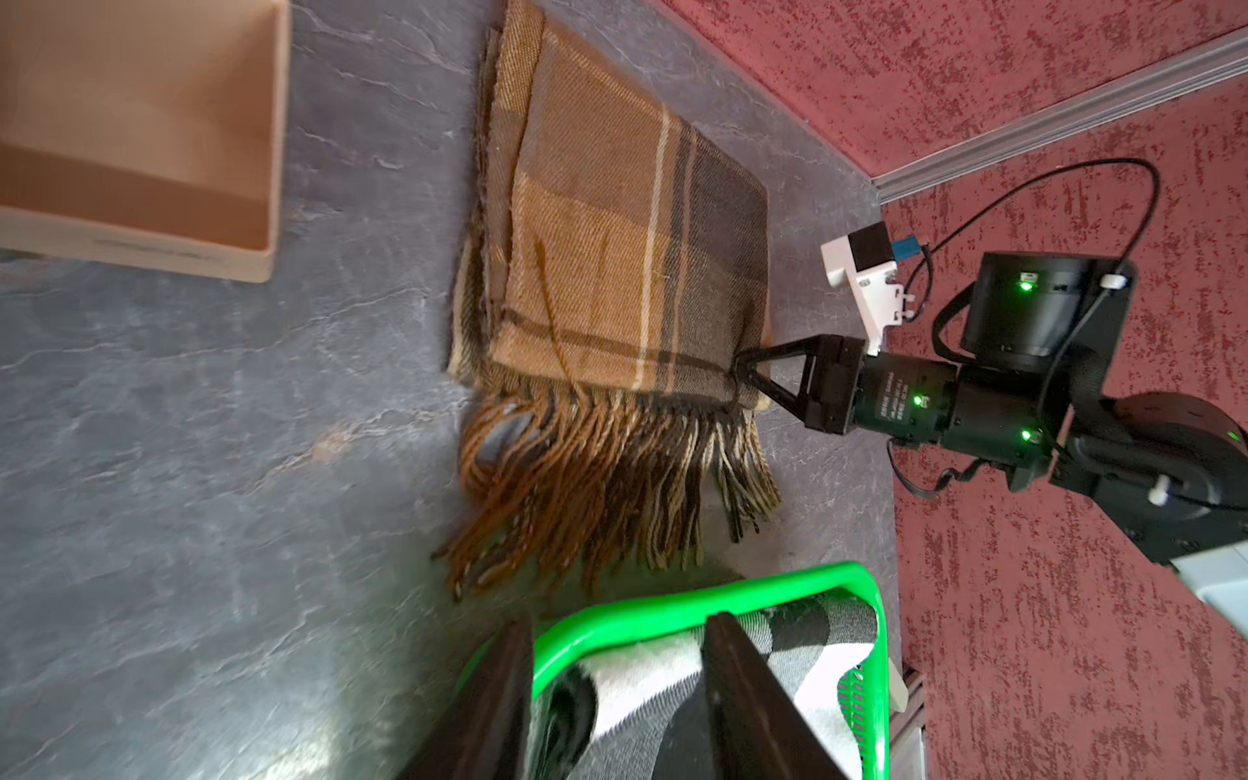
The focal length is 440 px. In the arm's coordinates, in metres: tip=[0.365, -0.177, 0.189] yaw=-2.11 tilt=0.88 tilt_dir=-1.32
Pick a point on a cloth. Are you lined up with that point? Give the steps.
Cloth: pixel (613, 280)
Going straight down, the gripper lands at: (403, 520)
Error right in the picture ≈ 0.122 m
Error up in the picture ≈ 0.142 m
Picture right, in the arm's axes = (cos(yaw), sin(yaw)) = (cos(-2.11), sin(-2.11)) = (-0.513, -0.858)
Picture up, in the arm's axes = (-sin(yaw), cos(yaw)) = (0.858, -0.513)
Move = error right × picture right + error up × picture up = 0.122 × (-0.513, -0.858) + 0.142 × (0.858, -0.513) = (0.059, -0.178) m
Target = tip + move = (0.365, -0.177) + (0.059, -0.178) = (0.424, -0.355) m
Distance to move = √(0.059² + (-0.178)²) = 0.188 m
Lined up (within 0.02 m)? 0.188 ≥ 0.02, so no
